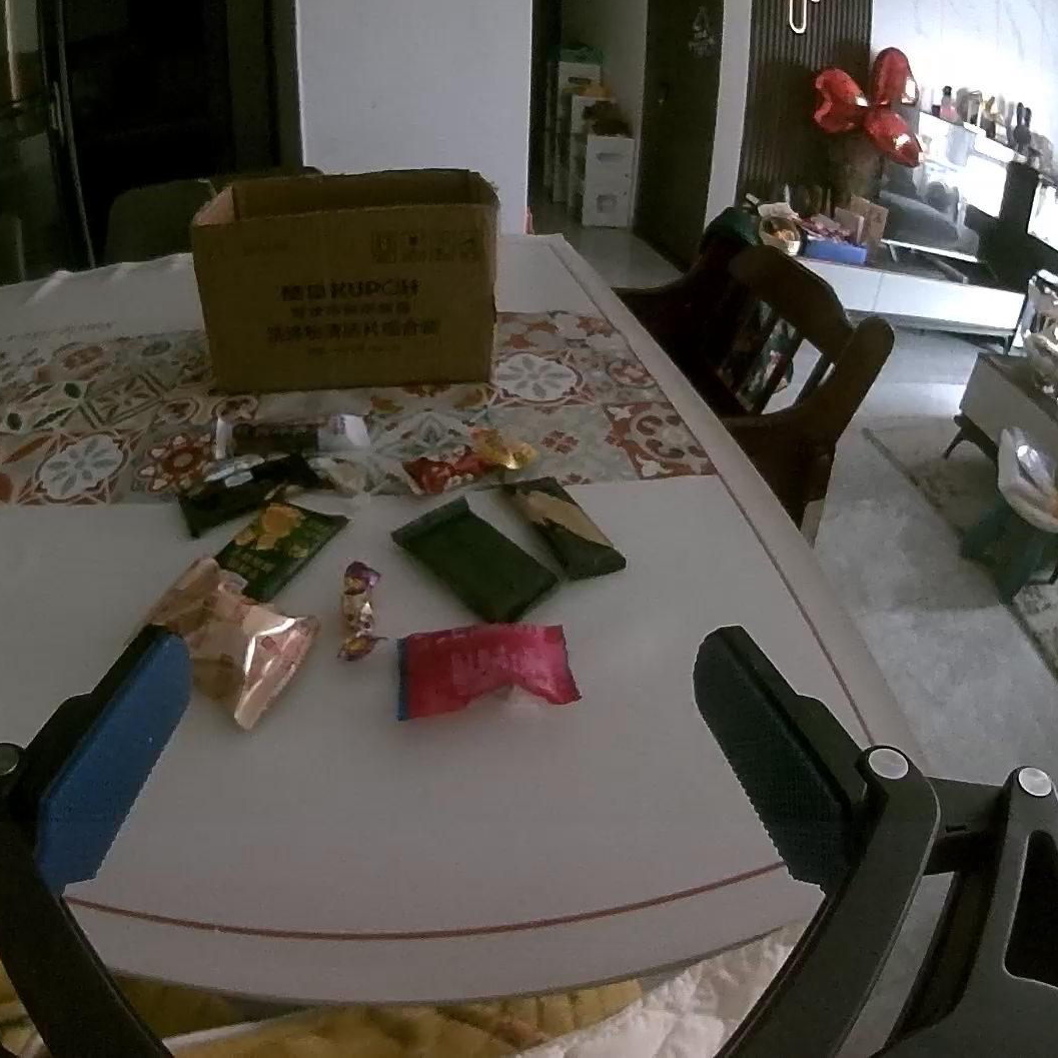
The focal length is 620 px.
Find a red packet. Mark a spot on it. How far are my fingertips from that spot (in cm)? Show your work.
Where the fingertips would meet: pixel (449, 616), depth ≈ 12.9 cm
Red packet: pixel (447, 667), depth ≈ 25.7 cm
Ahead = object depth - fingertip depth = 25.7 - 12.9 = 12.8 cm
Right of the fingertips ≈ 0.0 cm
Down from the fingertips ≈ 6.0 cm
Straight-line distance = sqrt(ahead^2 + right^2 + down^2) = sqrt(12.8^2 + 0.0^2 + 6.0^2) = 14.1 cm
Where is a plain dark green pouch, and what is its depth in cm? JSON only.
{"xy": [497, 581], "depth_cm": 31.6}
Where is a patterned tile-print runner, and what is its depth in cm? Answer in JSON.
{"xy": [114, 418], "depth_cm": 47.1}
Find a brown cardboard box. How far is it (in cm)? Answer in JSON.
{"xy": [325, 282], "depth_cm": 44.2}
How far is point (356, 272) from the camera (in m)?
0.439
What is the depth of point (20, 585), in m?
0.314
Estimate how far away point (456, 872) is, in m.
0.200
